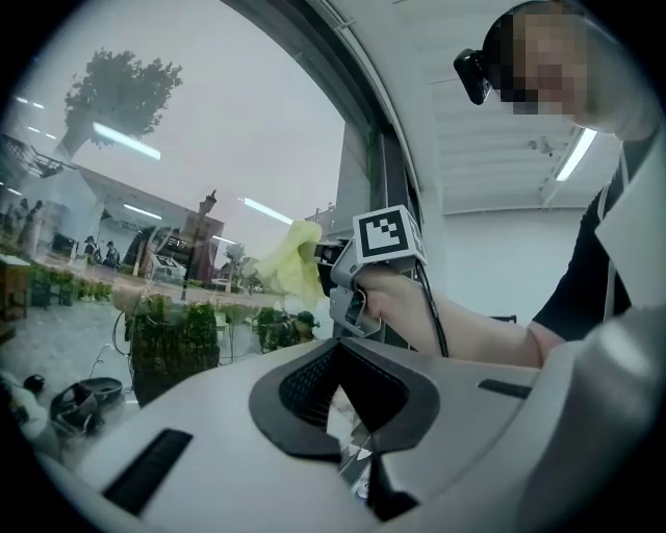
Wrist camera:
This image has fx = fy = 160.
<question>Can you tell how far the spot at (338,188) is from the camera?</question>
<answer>Seen from the camera, the spot at (338,188) lies at a depth of 75.4 centimeters.</answer>
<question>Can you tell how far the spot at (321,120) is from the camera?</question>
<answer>Seen from the camera, the spot at (321,120) lies at a depth of 64.0 centimeters.</answer>
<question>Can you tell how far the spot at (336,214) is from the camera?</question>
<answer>Seen from the camera, the spot at (336,214) lies at a depth of 73.9 centimeters.</answer>
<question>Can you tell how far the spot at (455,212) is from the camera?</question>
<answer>Seen from the camera, the spot at (455,212) lies at a depth of 216.9 centimeters.</answer>
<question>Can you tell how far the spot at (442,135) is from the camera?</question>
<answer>Seen from the camera, the spot at (442,135) lies at a depth of 115.8 centimeters.</answer>
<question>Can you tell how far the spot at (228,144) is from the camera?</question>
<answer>Seen from the camera, the spot at (228,144) lies at a depth of 34.6 centimeters.</answer>
